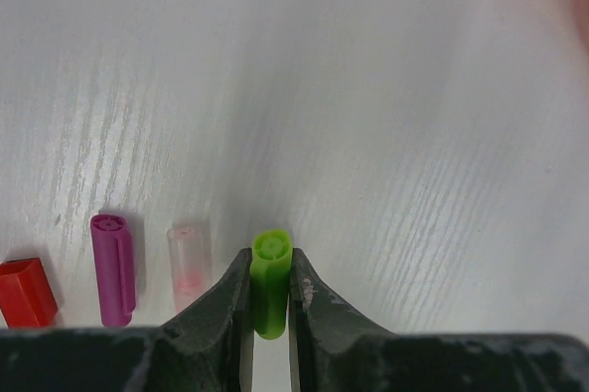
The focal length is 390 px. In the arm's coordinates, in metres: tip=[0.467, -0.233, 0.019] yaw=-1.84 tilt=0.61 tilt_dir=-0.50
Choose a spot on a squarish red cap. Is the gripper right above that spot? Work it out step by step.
Squarish red cap: at (23, 291)
Going straight down, the gripper lands at: (270, 256)
Error right in the picture: about -0.086 m
Error up in the picture: about -0.003 m
Picture right, in the arm's axes = (cos(yaw), sin(yaw)) = (cos(-1.84), sin(-1.84)) = (-0.266, -0.964)
Picture up, in the arm's axes = (-sin(yaw), cos(yaw)) = (0.964, -0.266)
Move = error right * picture right + error up * picture up = -0.086 * (-0.266, -0.964) + (-0.003) * (0.964, -0.266) = (0.020, 0.084) m
Target = tip + move = (0.467, -0.233) + (0.020, 0.084) = (0.487, -0.149) m
Length of the move = sqrt(0.020^2 + 0.084^2) = 0.086 m
Lined up (within 0.02 m)? 0.086 >= 0.02, so no
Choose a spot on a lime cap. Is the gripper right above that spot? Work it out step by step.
Lime cap: at (271, 289)
Going straight down, the gripper lands at: (270, 256)
Error right in the picture: about -0.004 m
Error up in the picture: about 0.000 m
Picture right, in the arm's axes = (cos(yaw), sin(yaw)) = (cos(-1.84), sin(-1.84)) = (-0.266, -0.964)
Picture up, in the arm's axes = (-sin(yaw), cos(yaw)) = (0.964, -0.266)
Move = error right * picture right + error up * picture up = -0.004 * (-0.266, -0.964) + 0.000 * (0.964, -0.266) = (0.001, 0.004) m
Target = tip + move = (0.467, -0.233) + (0.001, 0.004) = (0.468, -0.229) m
Length of the move = sqrt(0.001^2 + 0.004^2) = 0.004 m
Lined up (within 0.02 m)? 0.004 < 0.02, so yes
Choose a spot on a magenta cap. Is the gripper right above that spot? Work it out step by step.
Magenta cap: at (114, 268)
Going straight down, the gripper lands at: (270, 256)
Error right in the picture: about -0.056 m
Error up in the picture: about 0.003 m
Picture right, in the arm's axes = (cos(yaw), sin(yaw)) = (cos(-1.84), sin(-1.84)) = (-0.266, -0.964)
Picture up, in the arm's axes = (-sin(yaw), cos(yaw)) = (0.964, -0.266)
Move = error right * picture right + error up * picture up = -0.056 * (-0.266, -0.964) + 0.003 * (0.964, -0.266) = (0.018, 0.053) m
Target = tip + move = (0.467, -0.233) + (0.018, 0.053) = (0.485, -0.180) m
Length of the move = sqrt(0.018^2 + 0.053^2) = 0.056 m
Lined up (within 0.02 m)? 0.056 >= 0.02, so no
